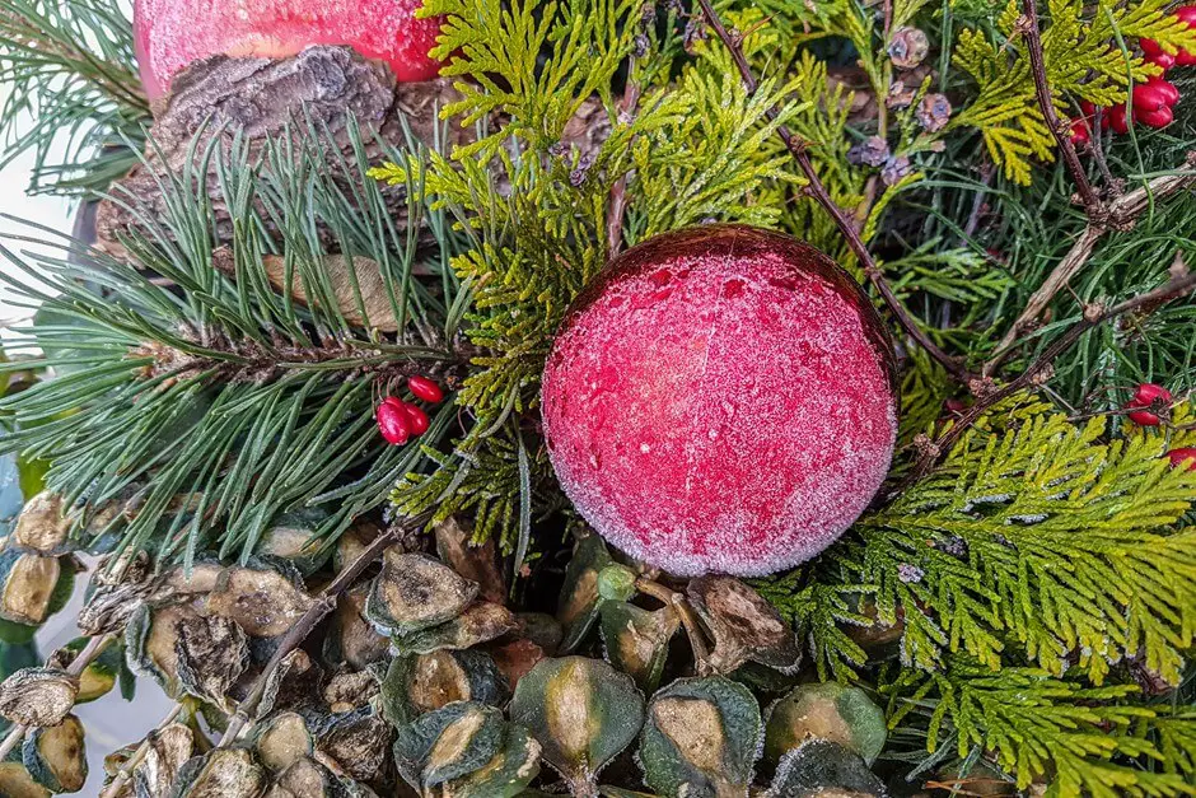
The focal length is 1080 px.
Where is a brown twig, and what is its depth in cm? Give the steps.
Pixel: (314, 620)
Opposite edges: (218, 745), (421, 513)
Span in pixels = √((421 − 218)² + (745 − 513)²) = 308 px
Actual span ≈ 6.4 cm
Distance = focal length × actual span ÷ span in pixels = 1080 × 6.4 ÷ 308 = 22.4 cm
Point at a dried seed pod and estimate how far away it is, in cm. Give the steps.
Pixel: (440, 684)
Opposite edges: (382, 693), (501, 675)
Span in pixels = √((501 − 382)² + (693 − 675)²) = 120 px
Actual span ≈ 2.4 cm
Distance = focal length × actual span ÷ span in pixels = 1080 × 2.4 ÷ 120 = 21.6 cm
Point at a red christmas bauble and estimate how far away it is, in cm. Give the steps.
Pixel: (722, 401)
Opposite edges: (549, 449), (892, 353)
Span in pixels = √((892 − 549)² + (449 − 353)²) = 356 px
Actual span ≈ 6.9 cm
Distance = focal length × actual span ÷ span in pixels = 1080 × 6.9 ÷ 356 = 20.9 cm
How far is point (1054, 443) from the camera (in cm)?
21.4
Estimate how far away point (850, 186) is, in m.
0.27
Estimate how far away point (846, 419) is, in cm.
20.6
